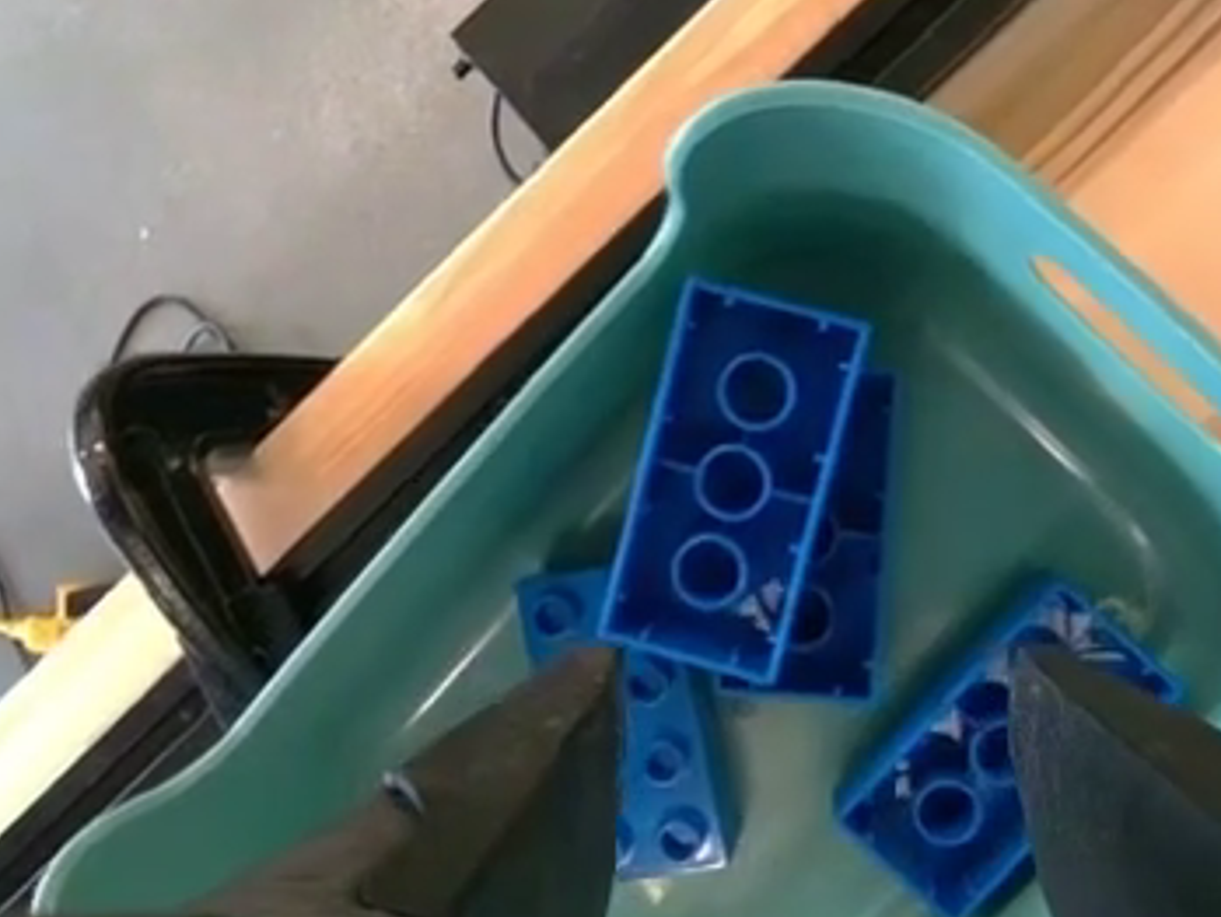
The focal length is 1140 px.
nearer the camera? the blue brick at 676,810 or the blue block at 764,355
the blue block

Hey, how wide's the blue block at 764,355?
approximately 32 mm

Along whichever side is longest, how long is the blue block at 764,355?
approximately 64 mm

